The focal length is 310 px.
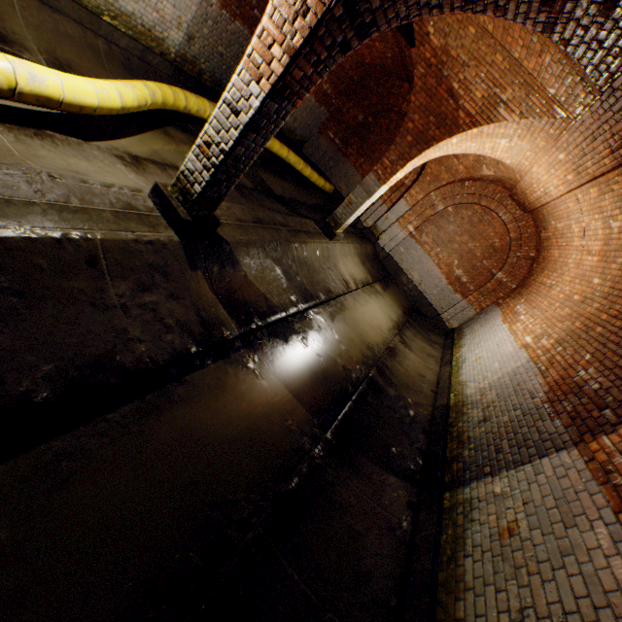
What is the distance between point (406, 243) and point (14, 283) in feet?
39.2

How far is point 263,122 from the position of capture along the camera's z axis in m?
3.25

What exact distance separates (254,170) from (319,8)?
668cm

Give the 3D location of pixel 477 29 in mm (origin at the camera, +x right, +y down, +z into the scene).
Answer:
(2554, -4311, 4766)

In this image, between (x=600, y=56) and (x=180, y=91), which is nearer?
(x=600, y=56)

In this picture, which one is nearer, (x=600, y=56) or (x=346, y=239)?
(x=600, y=56)

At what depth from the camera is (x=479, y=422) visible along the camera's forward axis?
189 inches

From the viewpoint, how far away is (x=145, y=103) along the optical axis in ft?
16.6

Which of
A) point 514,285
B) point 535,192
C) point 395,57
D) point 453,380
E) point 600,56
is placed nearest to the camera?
point 600,56

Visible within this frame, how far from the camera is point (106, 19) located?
5777mm

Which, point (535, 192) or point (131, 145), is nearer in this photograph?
point (131, 145)

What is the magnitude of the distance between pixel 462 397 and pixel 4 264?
264 inches

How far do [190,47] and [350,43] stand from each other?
6.20 m

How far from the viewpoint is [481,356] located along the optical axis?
286 inches

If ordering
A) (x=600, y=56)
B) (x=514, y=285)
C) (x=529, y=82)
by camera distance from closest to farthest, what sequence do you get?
(x=600, y=56), (x=529, y=82), (x=514, y=285)

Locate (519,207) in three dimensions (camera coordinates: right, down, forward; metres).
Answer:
(6.76, -3.36, 10.09)

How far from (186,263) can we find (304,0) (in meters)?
2.76

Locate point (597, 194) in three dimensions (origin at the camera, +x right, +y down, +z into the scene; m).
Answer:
(4.88, -1.98, 5.30)

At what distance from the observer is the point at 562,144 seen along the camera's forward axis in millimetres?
4941

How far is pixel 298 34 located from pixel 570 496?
4693 millimetres

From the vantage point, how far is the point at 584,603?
79.3 inches

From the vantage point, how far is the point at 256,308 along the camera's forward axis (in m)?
4.55

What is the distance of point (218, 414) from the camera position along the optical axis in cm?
319
